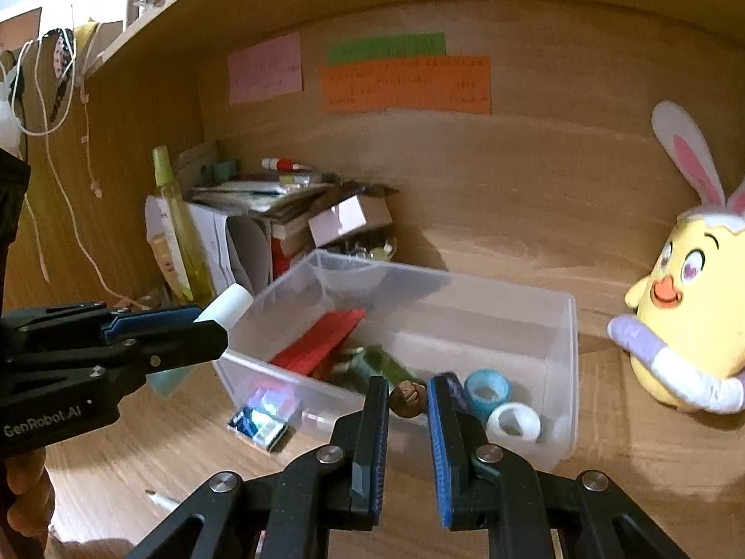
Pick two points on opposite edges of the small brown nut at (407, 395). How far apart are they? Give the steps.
Real size: about 1.4 cm
Opposite edges: (407, 381), (407, 418)
Apparent size = 418 - 381 = 37 px
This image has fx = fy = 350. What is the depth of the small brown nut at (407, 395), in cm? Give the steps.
Depth = focal length * real size / apparent size = 350 * 1.4 / 37 = 13.2 cm
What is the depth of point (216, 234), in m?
0.329
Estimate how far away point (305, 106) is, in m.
0.383
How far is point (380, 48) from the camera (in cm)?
30.8
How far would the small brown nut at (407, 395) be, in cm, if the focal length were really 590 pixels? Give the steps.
Depth = focal length * real size / apparent size = 590 * 1.4 / 37 = 22.3 cm
